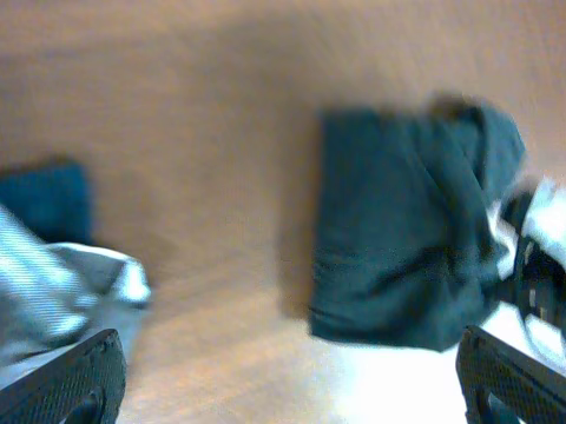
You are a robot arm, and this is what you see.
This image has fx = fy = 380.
1. Would the part of the grey garment near (18,296) be in the half of this photo touching the neighbouring image if the neighbour went on the right?
No
2. In a left-right mirrored copy of this photo, which side shows the grey garment near (18,296), right or left?
Right
3. Pushing it away from the image centre, which direction does the dark green-black garment near (419,170) go: left or right?
Right
4. Would a gripper nudging the dark green-black garment near (419,170) straight to the image's vertical midline push it right or left?
Left
